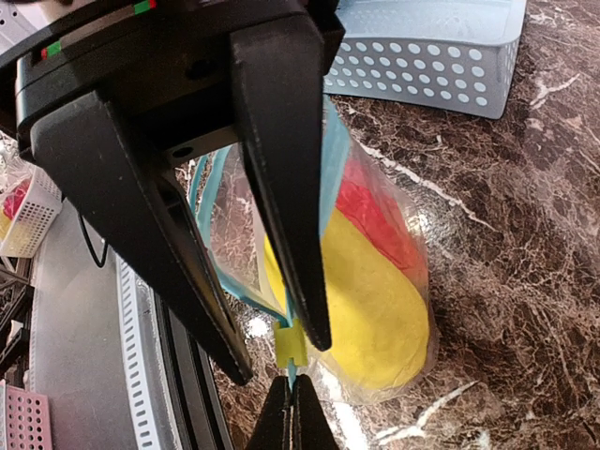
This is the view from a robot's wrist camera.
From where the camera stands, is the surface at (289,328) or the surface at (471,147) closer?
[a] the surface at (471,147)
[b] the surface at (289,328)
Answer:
b
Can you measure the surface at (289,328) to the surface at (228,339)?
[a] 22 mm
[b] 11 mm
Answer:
a
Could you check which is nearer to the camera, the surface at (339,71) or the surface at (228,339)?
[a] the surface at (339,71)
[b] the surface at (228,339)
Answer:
b
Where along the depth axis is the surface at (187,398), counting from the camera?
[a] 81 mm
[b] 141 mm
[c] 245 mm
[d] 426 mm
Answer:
c
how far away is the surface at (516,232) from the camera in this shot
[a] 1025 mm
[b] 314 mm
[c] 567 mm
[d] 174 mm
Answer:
d
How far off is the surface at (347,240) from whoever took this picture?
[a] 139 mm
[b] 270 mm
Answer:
a
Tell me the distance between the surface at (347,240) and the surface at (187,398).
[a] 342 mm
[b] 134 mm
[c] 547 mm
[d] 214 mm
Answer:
d
